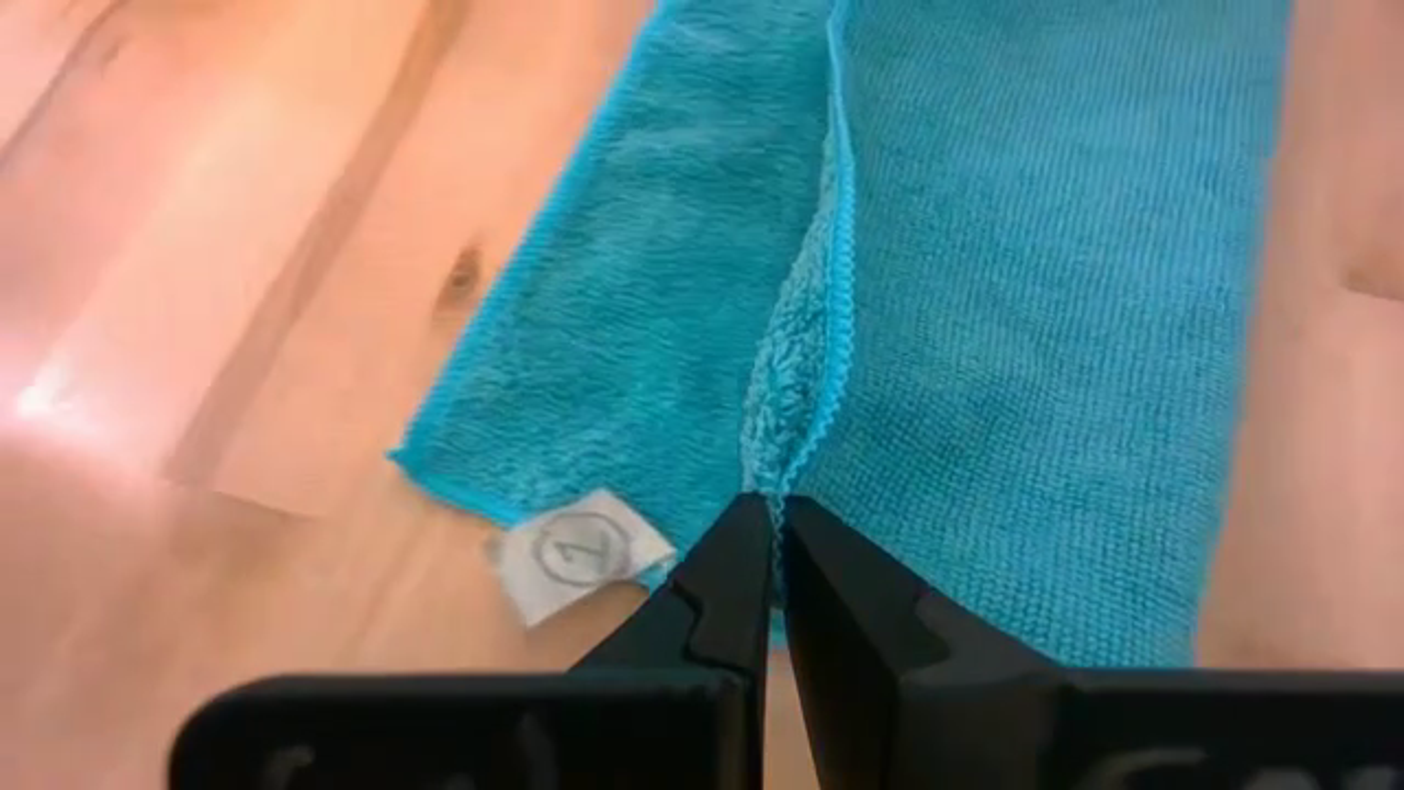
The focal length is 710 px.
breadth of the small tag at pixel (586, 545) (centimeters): 1.9
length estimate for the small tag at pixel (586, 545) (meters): 0.033
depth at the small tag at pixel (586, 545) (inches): 6.1
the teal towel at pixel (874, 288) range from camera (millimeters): 175
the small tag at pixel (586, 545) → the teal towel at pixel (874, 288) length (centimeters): 9.2
